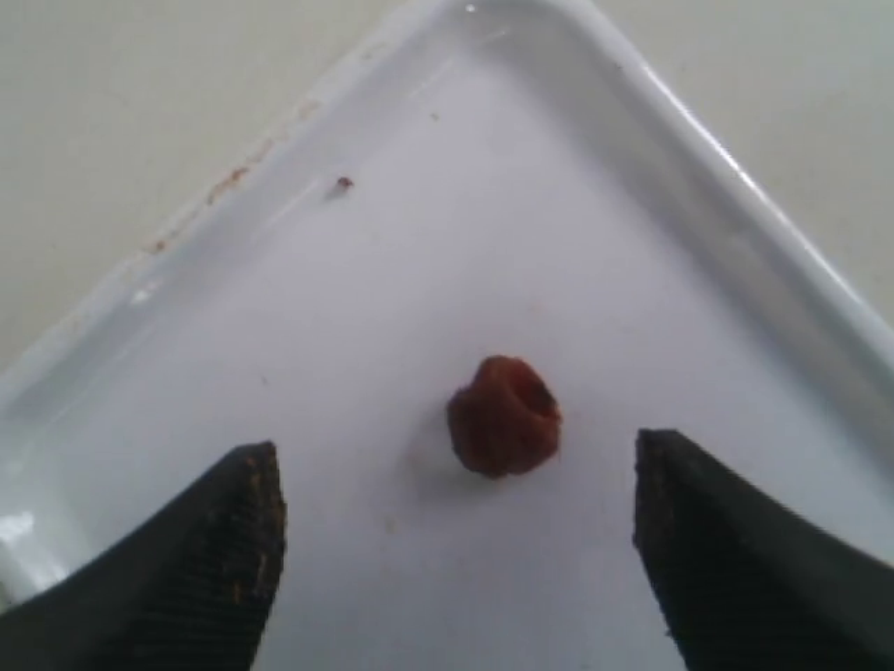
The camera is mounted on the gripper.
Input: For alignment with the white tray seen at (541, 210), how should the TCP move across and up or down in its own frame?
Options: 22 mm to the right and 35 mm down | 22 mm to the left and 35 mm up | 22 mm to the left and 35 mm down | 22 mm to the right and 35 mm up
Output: 22 mm to the right and 35 mm up
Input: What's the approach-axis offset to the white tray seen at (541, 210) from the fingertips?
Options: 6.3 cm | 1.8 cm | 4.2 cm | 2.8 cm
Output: 6.3 cm
